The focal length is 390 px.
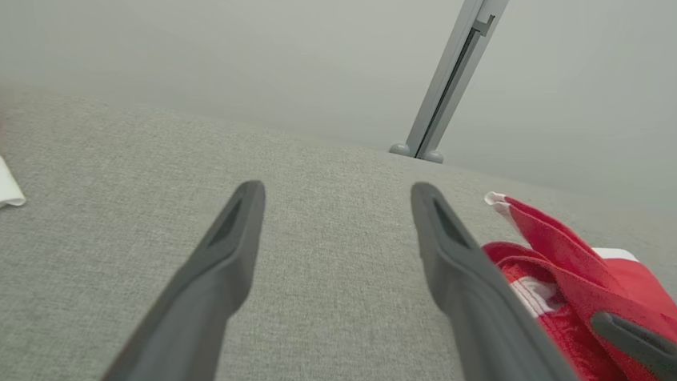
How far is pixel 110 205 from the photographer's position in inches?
10.21

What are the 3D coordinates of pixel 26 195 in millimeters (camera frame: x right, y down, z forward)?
(-197, 3, 248)

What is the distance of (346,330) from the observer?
226 mm

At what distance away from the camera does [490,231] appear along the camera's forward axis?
0.341m

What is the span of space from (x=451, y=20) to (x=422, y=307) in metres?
0.519

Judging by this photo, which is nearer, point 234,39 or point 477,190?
point 477,190

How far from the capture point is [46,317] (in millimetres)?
193

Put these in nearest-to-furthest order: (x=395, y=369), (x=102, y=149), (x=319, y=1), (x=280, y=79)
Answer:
1. (x=395, y=369)
2. (x=102, y=149)
3. (x=319, y=1)
4. (x=280, y=79)

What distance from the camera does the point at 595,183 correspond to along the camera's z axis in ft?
2.629

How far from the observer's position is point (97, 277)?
21.6 centimetres

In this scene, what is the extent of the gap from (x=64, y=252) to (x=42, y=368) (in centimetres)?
6.8

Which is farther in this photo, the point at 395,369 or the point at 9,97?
the point at 9,97

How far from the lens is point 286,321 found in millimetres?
221

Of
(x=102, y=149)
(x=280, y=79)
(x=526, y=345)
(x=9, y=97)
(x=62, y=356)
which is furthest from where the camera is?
(x=280, y=79)

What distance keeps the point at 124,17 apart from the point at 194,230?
0.524m

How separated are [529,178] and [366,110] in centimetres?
37.6

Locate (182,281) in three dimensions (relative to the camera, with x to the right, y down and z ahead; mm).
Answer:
(-29, 17, 74)

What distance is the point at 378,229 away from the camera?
305 millimetres

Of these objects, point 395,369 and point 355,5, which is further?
point 355,5

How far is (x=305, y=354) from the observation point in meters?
0.209

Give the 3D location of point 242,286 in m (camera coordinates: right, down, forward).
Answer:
(-0.020, 0.020, 0.084)

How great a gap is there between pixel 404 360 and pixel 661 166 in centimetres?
85.2

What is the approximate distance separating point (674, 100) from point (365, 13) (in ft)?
1.981
